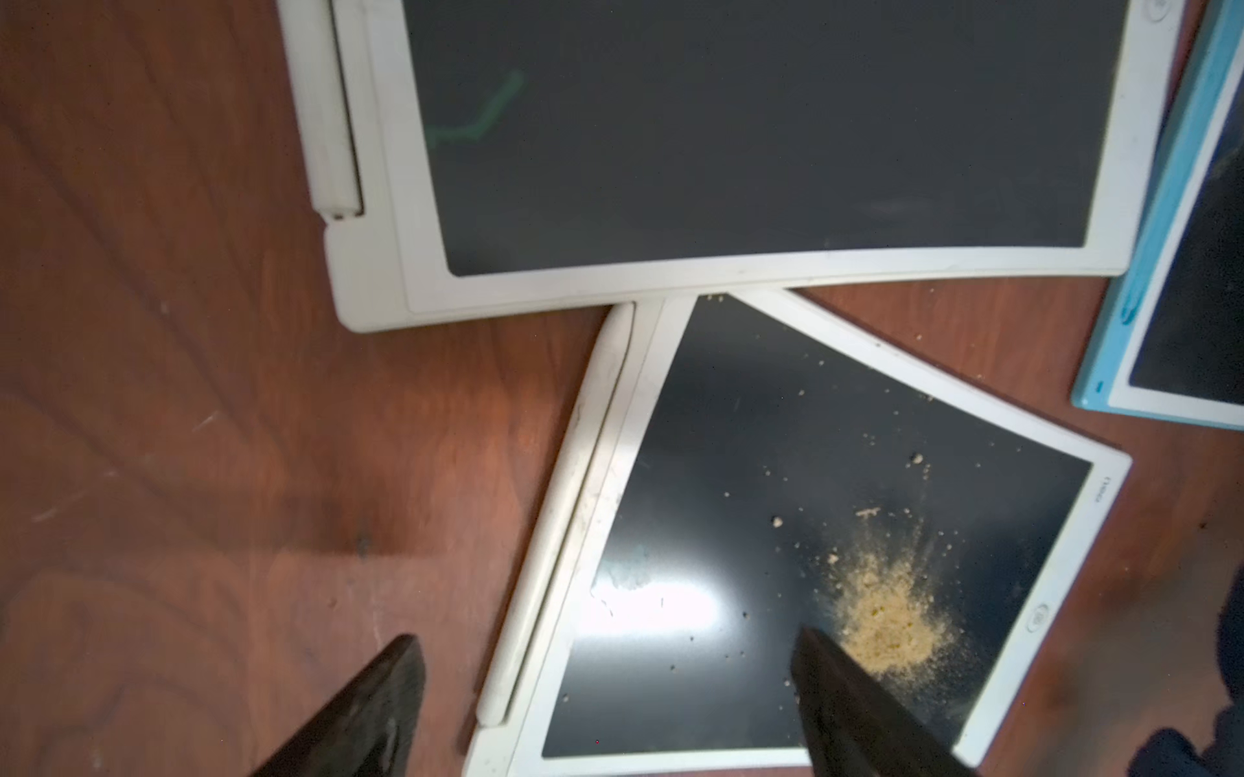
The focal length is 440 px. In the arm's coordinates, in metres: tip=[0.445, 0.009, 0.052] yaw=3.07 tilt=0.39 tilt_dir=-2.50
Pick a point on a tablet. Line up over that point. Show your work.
Tablet: at (564, 155)
Spot straight below the gripper: (577, 560)
Error right in the picture ≈ -0.003 m
Error up in the picture ≈ 0.100 m
Picture right, in the arm's axes = (cos(yaw), sin(yaw)) = (cos(3.07), sin(3.07)) = (-0.997, 0.072)
Picture up, in the arm's axes = (-sin(yaw), cos(yaw)) = (-0.072, -0.997)
Move = error right × picture right + error up × picture up = -0.003 × (-0.997, 0.072) + 0.100 × (-0.072, -0.997) = (-0.004, -0.100) m
Target = tip + move = (0.445, 0.009) + (-0.004, -0.100) = (0.441, -0.091) m
Distance to move = √((-0.004)² + (-0.100)²) = 0.100 m
Lined up before the move (within 0.02 m)? 0.100 ≥ 0.02, so no
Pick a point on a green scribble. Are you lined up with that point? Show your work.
Green scribble: at (473, 131)
Spot straight below the gripper: (577, 560)
Error right in the picture ≈ -0.022 m
Error up in the picture ≈ 0.103 m
Picture right, in the arm's axes = (cos(yaw), sin(yaw)) = (cos(3.07), sin(3.07)) = (-0.997, 0.072)
Picture up, in the arm's axes = (-sin(yaw), cos(yaw)) = (-0.072, -0.997)
Move = error right × picture right + error up × picture up = -0.022 × (-0.997, 0.072) + 0.103 × (-0.072, -0.997) = (0.015, -0.104) m
Target = tip + move = (0.445, 0.009) + (0.015, -0.104) = (0.460, -0.095) m
Distance to move = √(0.015² + (-0.104)²) = 0.105 m
Lined up (within 0.02 m)? 0.105 ≥ 0.02, so no
